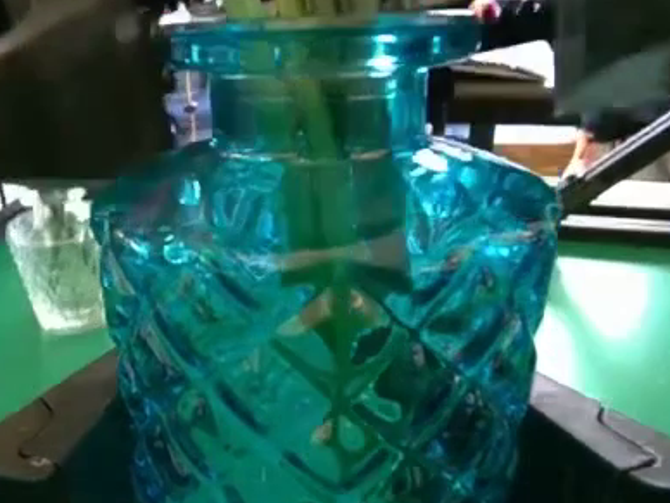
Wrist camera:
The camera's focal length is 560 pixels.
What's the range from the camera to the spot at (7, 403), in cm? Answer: 31.1 cm
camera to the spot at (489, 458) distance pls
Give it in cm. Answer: 7.2 cm
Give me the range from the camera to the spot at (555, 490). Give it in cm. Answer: 7.0 cm
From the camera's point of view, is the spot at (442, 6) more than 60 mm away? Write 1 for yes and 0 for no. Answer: 1
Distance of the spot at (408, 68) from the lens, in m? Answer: 0.063 m
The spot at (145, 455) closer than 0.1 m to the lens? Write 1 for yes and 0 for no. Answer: 1
